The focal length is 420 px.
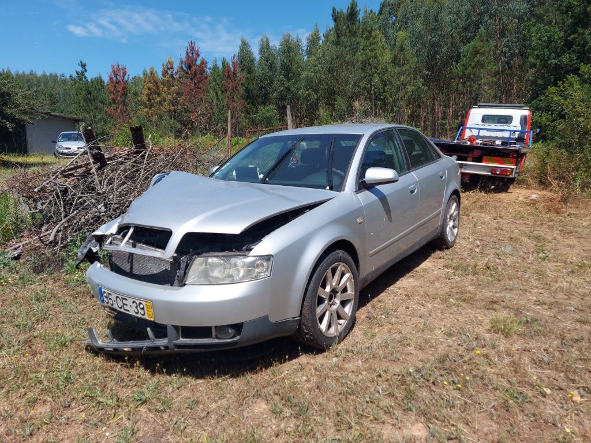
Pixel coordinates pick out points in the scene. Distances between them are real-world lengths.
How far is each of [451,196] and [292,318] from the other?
341cm

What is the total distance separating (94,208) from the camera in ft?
17.9

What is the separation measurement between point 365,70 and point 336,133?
79.0 feet

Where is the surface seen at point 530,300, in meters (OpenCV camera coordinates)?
(2.16, 0.73, 3.89)

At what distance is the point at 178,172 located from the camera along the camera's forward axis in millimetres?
3936

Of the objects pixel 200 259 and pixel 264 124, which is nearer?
pixel 200 259

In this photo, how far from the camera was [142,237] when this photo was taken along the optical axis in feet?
9.61

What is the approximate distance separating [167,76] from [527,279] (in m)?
45.6

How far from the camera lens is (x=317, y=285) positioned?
2832 mm

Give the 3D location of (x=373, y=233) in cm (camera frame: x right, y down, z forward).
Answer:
(65, 10, 353)

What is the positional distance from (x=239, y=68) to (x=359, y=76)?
360 inches

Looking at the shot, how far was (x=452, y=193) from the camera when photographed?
211 inches

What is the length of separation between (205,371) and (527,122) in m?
11.2

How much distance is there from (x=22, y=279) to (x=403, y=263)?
428 cm

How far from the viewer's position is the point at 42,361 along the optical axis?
302cm

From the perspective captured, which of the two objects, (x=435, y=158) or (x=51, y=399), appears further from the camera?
(x=435, y=158)

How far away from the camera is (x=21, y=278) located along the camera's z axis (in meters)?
4.65

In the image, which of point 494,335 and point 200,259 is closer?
point 200,259

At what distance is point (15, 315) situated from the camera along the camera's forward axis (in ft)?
12.3

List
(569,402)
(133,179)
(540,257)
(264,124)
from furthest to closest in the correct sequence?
(264,124), (133,179), (540,257), (569,402)

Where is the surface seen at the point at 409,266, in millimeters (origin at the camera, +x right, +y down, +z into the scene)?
(1331, 522, 4934)

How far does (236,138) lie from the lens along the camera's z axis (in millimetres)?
18656

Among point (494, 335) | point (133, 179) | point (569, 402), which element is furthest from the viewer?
point (133, 179)
